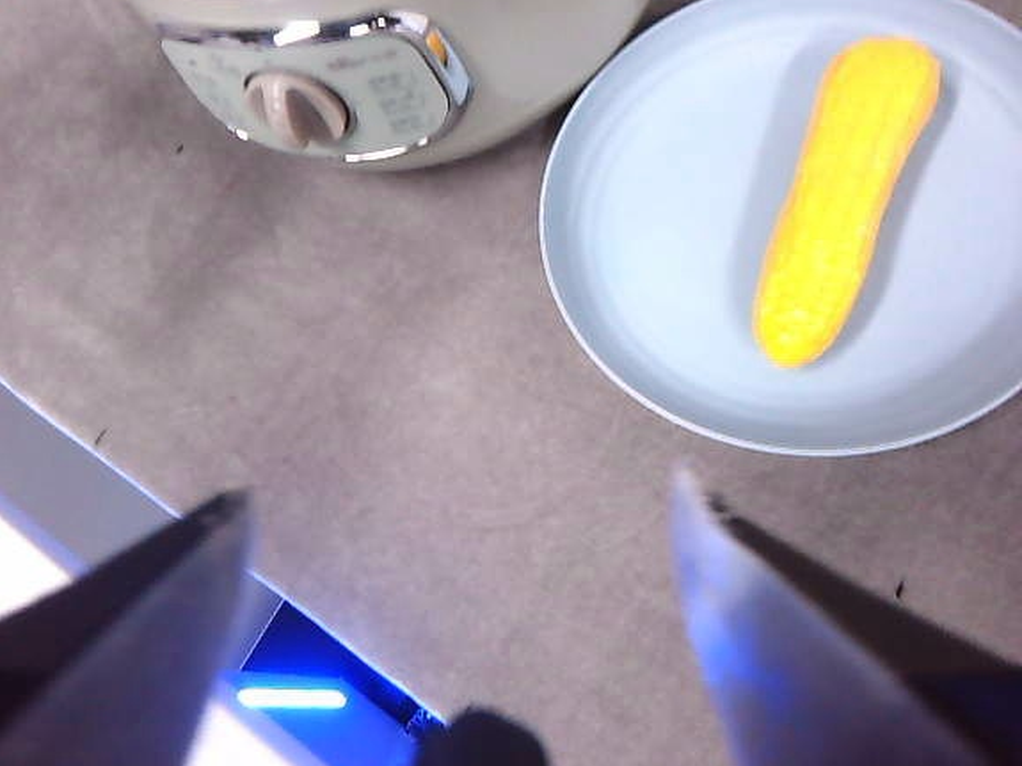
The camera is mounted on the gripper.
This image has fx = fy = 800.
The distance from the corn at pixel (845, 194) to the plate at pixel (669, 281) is 0.073 m.
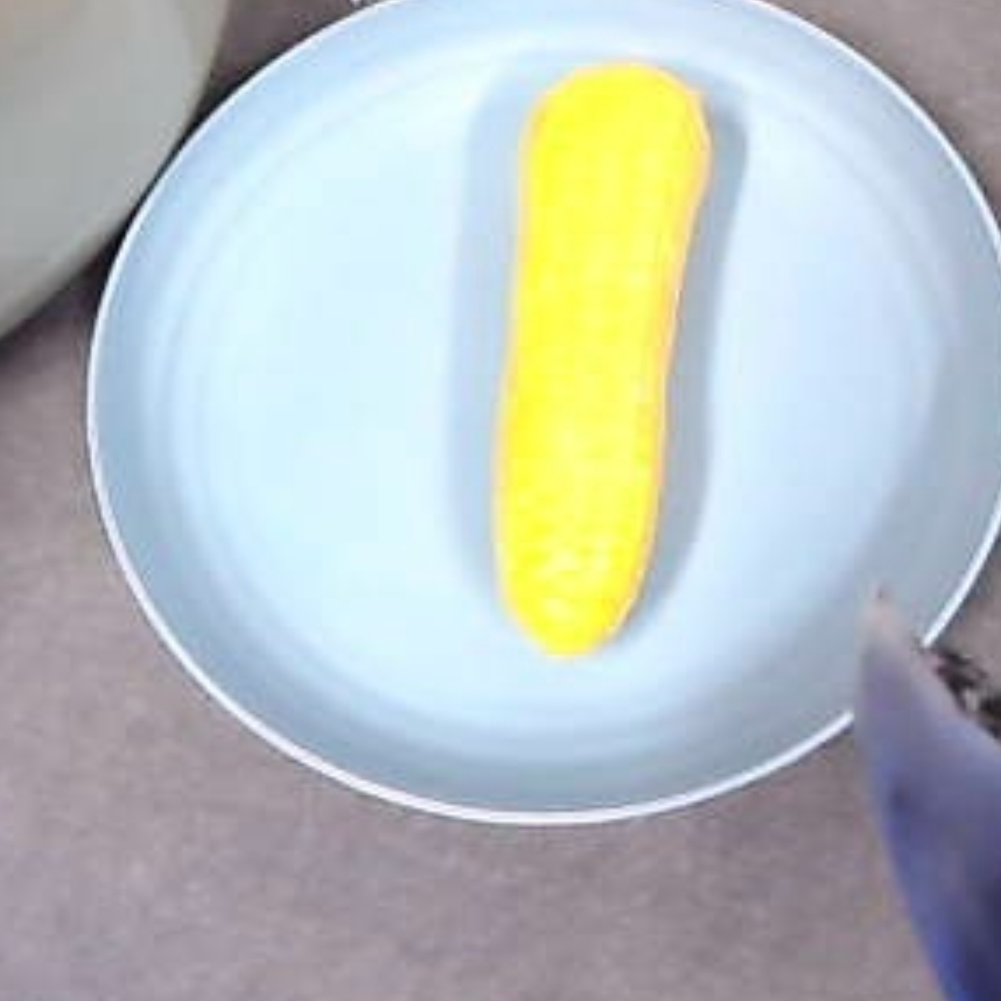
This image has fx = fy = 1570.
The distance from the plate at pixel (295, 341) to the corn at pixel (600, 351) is 0.083 m.
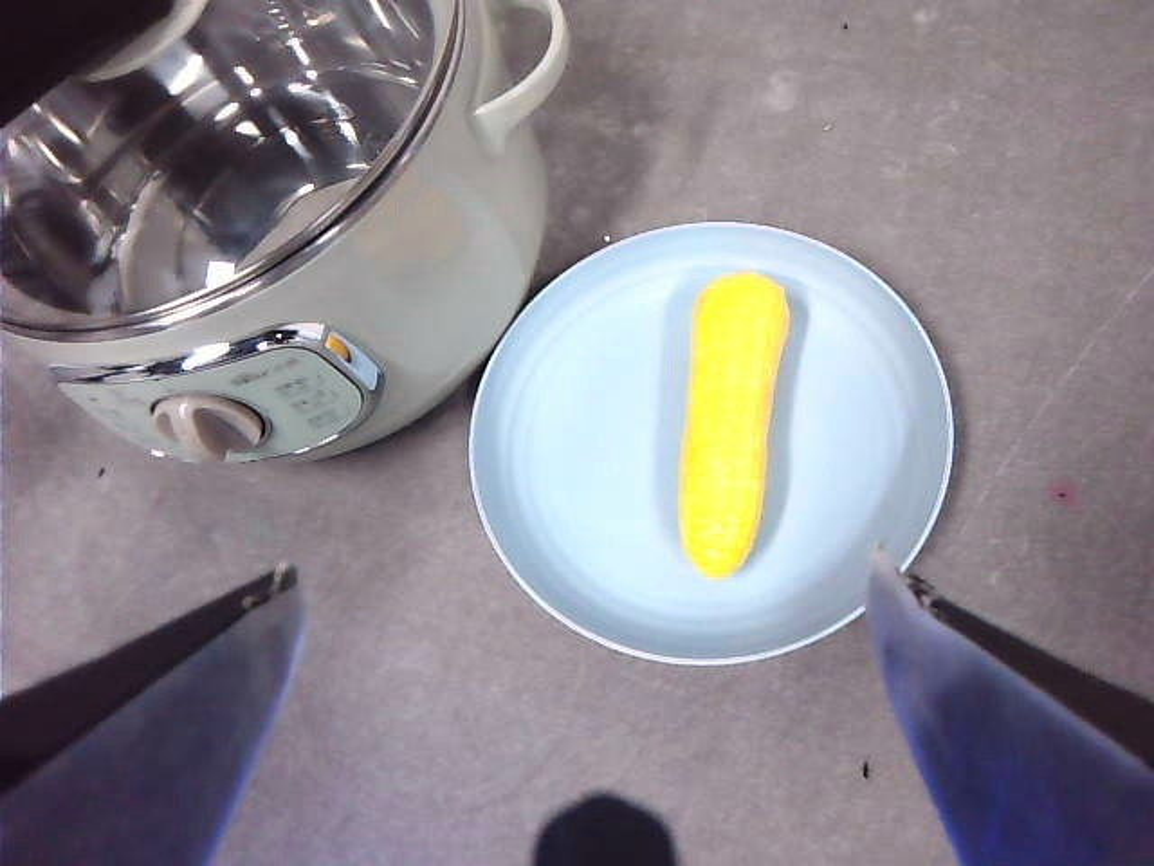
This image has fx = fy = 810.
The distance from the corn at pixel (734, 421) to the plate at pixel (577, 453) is 0.080 m.
